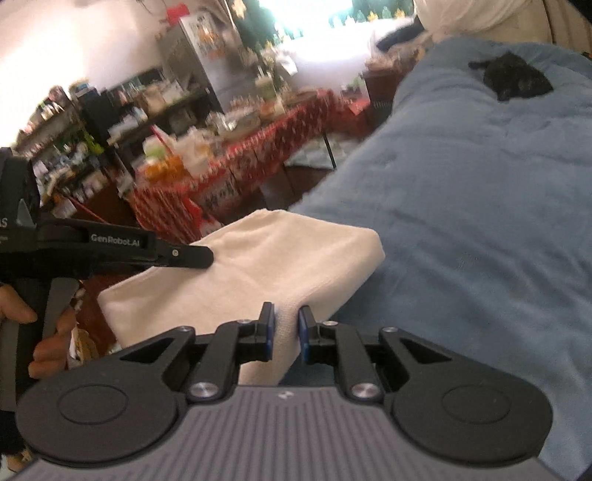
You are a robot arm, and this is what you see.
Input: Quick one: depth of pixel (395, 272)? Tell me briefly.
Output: Estimated at 24.6 cm.
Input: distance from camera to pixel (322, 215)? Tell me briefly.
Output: Depth: 38.4 cm.
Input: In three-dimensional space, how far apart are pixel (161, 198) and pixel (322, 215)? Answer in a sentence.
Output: My estimate is 80.8 cm.
